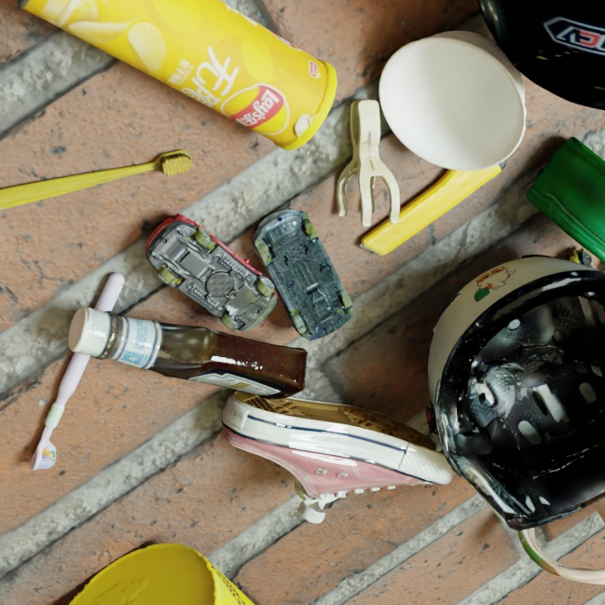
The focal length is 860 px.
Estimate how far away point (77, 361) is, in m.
0.694
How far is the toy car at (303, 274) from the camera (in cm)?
72.6
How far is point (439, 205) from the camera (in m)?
0.741
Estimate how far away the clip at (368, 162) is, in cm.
68.5
